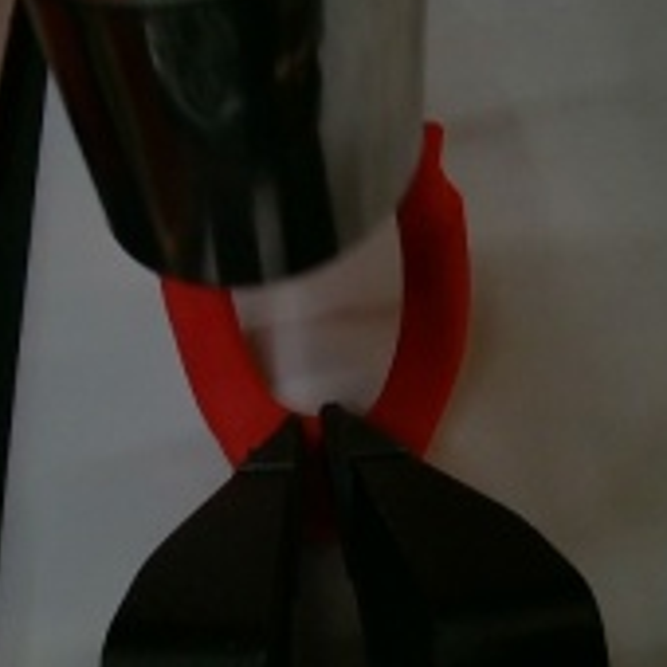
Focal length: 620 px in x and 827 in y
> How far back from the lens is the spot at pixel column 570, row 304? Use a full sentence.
The spot at pixel column 570, row 304 appears at a camera distance of 0.161m.
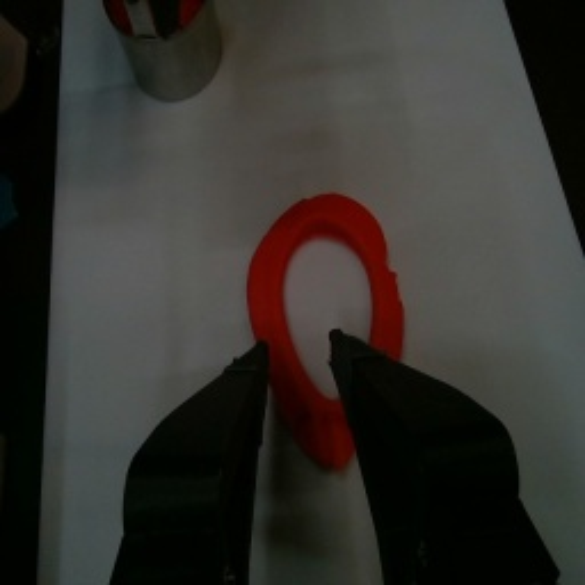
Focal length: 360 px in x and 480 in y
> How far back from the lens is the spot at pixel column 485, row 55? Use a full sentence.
The spot at pixel column 485, row 55 appears at a camera distance of 0.217m.
